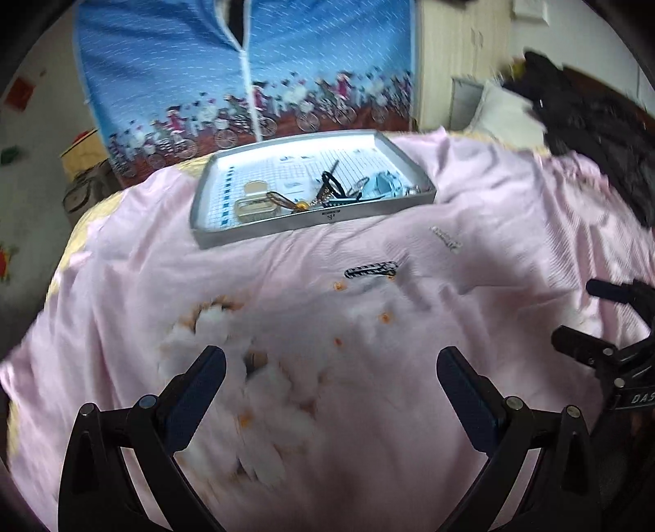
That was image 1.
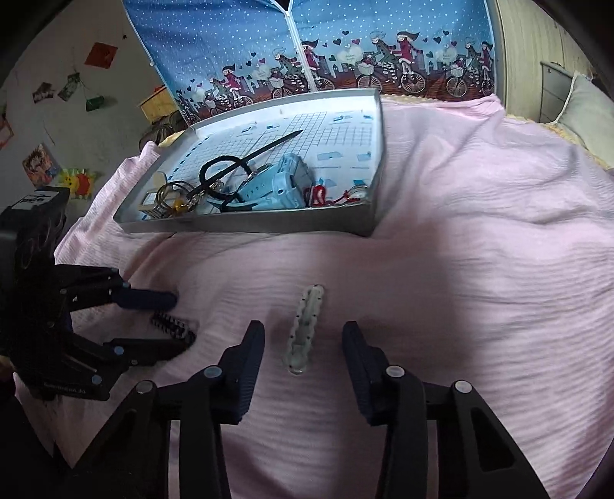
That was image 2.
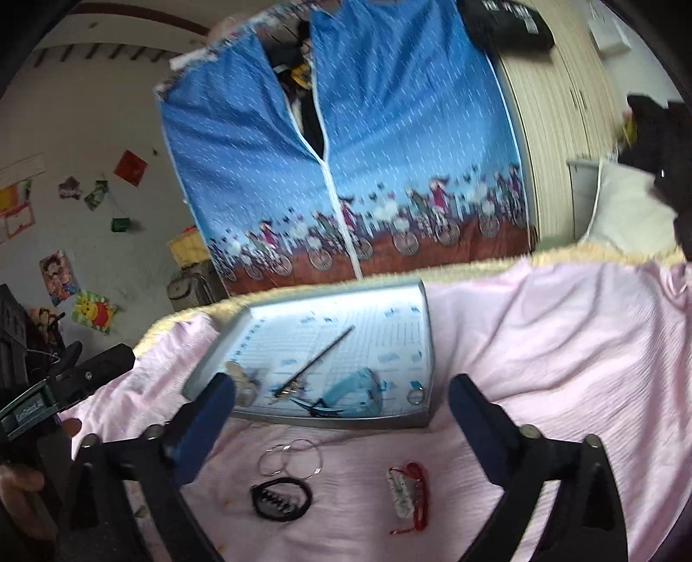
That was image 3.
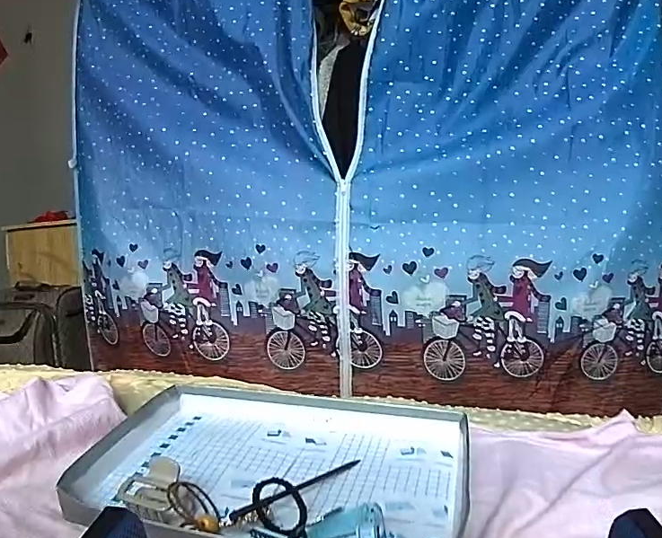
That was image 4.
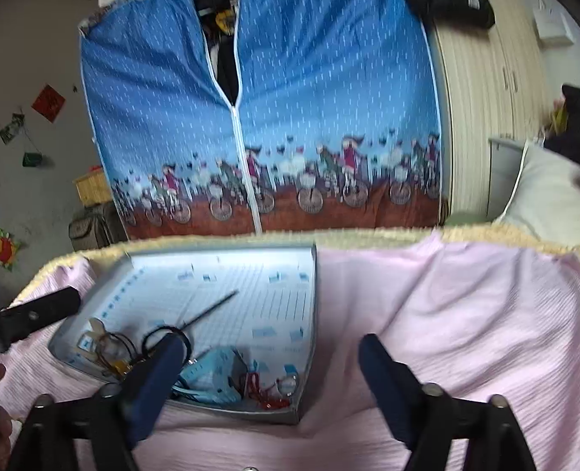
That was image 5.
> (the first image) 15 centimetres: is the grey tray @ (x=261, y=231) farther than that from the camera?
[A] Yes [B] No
A
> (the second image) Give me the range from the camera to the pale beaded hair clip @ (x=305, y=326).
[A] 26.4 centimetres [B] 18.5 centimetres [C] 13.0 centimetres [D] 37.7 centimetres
C
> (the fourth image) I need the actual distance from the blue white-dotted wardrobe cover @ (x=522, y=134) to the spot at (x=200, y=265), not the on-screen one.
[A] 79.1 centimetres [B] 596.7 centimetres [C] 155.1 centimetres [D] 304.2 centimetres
A
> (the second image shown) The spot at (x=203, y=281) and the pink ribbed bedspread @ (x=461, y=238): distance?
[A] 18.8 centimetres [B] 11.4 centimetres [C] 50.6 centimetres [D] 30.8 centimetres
A
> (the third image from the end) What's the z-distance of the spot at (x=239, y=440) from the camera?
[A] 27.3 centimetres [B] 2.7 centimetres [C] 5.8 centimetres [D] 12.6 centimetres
A
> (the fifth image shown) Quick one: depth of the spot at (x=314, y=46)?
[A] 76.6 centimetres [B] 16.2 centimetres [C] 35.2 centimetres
A
